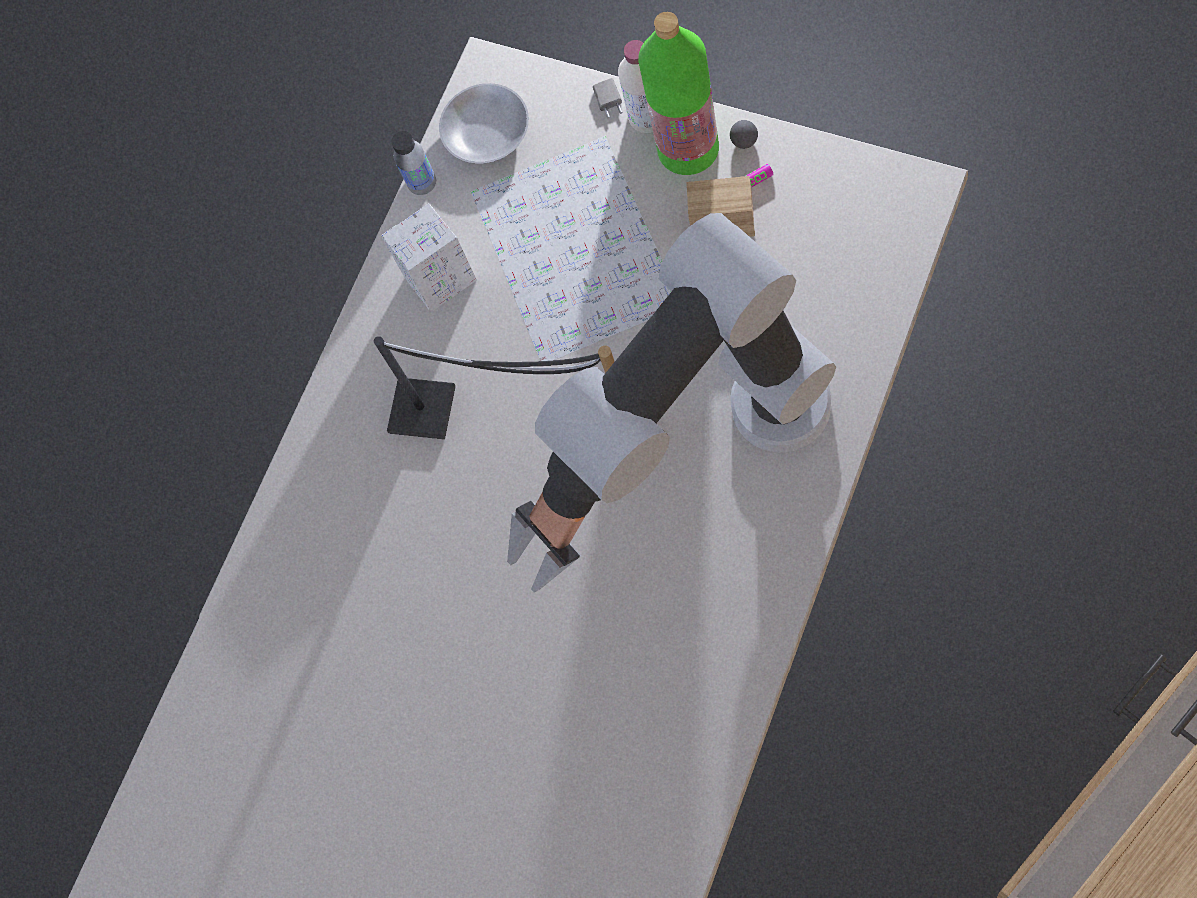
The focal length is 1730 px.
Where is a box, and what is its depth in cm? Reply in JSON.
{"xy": [429, 257], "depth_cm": 230.2}
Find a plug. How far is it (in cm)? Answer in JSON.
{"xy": [607, 95], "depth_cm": 248.4}
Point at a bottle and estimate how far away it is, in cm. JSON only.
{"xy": [413, 164], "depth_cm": 241.1}
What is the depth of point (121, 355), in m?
3.268
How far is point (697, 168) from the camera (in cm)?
242.6
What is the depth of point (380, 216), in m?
3.295
